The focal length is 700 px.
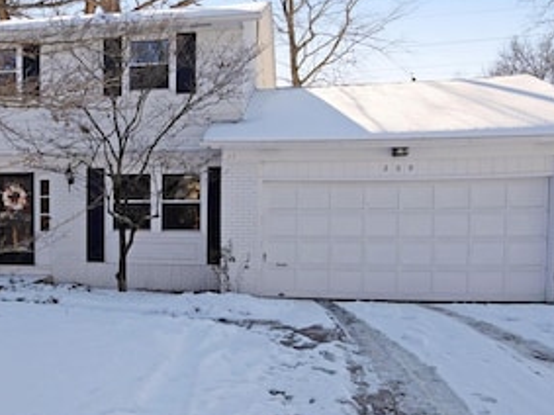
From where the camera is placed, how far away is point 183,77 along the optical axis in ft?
41.8

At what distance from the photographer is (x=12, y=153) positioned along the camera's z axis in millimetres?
12908

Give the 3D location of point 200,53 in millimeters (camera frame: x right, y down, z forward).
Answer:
(-1408, -2754, 12787)

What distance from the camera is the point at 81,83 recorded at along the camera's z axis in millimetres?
4710

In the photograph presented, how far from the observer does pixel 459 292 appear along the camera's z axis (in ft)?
38.9

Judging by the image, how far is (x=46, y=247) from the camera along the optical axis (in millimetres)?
12868

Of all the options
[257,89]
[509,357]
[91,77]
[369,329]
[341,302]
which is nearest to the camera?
[91,77]

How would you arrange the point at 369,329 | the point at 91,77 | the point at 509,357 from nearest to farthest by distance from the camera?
the point at 91,77, the point at 509,357, the point at 369,329

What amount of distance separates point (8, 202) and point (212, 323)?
21.7ft

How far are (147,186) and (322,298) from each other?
12.1 ft

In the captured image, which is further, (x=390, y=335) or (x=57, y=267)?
(x=57, y=267)

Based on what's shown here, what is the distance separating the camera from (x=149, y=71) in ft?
41.6

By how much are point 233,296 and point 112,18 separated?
20.2 ft

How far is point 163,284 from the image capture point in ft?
41.3

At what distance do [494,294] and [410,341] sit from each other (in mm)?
4610

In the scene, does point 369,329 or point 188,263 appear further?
point 188,263

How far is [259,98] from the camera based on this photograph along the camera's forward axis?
14.2 metres

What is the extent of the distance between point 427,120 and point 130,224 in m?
5.17

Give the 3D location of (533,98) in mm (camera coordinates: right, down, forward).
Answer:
(4369, -1854, 13608)

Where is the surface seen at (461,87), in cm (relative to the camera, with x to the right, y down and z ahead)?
(343, -228, 1473)

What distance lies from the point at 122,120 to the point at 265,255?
355cm

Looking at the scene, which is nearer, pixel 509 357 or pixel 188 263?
pixel 509 357

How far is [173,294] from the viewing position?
38.2 feet
